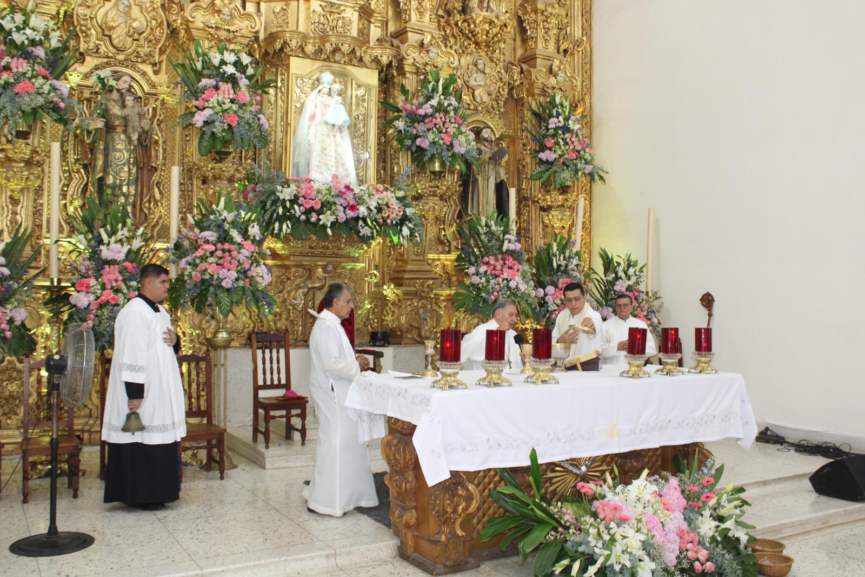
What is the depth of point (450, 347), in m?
4.695
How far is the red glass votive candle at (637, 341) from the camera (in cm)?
546.1
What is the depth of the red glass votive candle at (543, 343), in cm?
505.9
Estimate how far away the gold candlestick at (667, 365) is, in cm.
568.8
